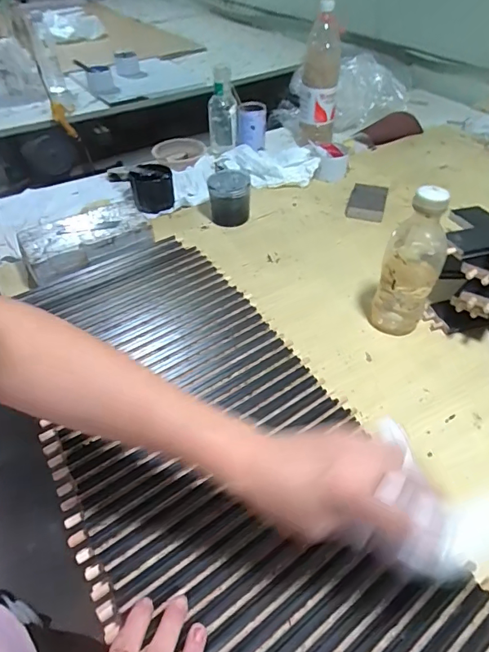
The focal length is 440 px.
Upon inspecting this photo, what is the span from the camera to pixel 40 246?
686mm

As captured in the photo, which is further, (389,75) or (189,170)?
(389,75)

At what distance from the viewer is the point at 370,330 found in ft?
2.154

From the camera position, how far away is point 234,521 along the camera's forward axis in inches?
15.96

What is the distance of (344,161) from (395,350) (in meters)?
0.527

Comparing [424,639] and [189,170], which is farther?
[189,170]

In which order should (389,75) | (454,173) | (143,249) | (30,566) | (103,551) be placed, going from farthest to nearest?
(30,566)
(389,75)
(454,173)
(143,249)
(103,551)

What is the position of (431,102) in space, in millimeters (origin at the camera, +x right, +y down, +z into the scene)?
(616, -737, 1447)

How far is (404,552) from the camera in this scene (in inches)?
11.67

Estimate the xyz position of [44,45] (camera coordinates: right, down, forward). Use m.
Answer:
(-0.615, -0.862, 1.350)

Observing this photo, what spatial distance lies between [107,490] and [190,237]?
1.753 feet

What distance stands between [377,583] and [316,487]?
0.463 ft

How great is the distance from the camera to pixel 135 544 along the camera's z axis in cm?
39.5

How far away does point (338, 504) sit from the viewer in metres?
0.298

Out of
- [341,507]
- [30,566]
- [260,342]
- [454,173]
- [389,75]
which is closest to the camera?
[341,507]

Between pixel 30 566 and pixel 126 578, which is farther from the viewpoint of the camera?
pixel 30 566

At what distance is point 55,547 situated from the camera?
1.475m

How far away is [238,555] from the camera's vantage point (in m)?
0.386

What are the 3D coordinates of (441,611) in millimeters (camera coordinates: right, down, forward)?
(161, 233, 358)

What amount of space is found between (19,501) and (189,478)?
128.9cm

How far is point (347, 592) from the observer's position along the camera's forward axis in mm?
367

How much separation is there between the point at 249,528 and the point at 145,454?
0.132 m

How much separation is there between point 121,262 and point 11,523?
1.211 meters
